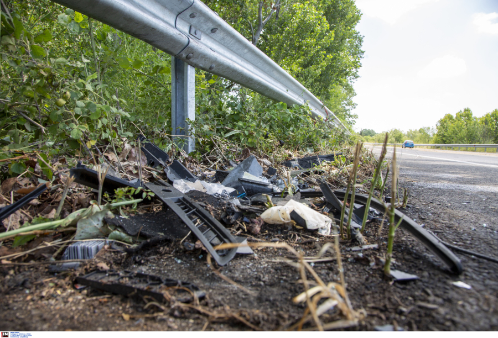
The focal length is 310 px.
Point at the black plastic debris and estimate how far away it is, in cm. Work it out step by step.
Location: (414, 232)
Endpoints: (336, 190), (462, 270)
Apparent size = √((462 − 336)² + (270 − 190)²) = 149 px
Actual size ≈ 31.3 cm
Distance from the camera = focal length × actual size / apparent size = 310 × 31.3 / 149 = 65.1 cm
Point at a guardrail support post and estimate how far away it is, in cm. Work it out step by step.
Location: (182, 103)
Endpoints: (180, 59), (186, 152)
Apparent size = √((186 − 180)² + (152 − 59)²) = 93 px
Actual size ≈ 47.0 cm
Distance from the camera = focal length × actual size / apparent size = 310 × 47.0 / 93 = 156.7 cm
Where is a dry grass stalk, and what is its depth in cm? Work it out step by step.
Location: (307, 294)
Endpoints: (222, 244), (356, 315)
Apparent size = √((356 − 222)² + (315 − 244)²) = 152 px
Actual size ≈ 21.5 cm
Distance from the camera = focal length × actual size / apparent size = 310 × 21.5 / 152 = 43.8 cm
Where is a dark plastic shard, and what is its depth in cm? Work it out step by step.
Location: (139, 284)
Endpoints: (77, 278), (205, 293)
Apparent size = √((205 − 77)² + (293 − 278)²) = 129 px
Actual size ≈ 23.6 cm
Distance from the camera = focal length × actual size / apparent size = 310 × 23.6 / 129 = 56.7 cm
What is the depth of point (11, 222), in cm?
71.8
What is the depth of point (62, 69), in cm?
90.9
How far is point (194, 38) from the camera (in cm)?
143.5
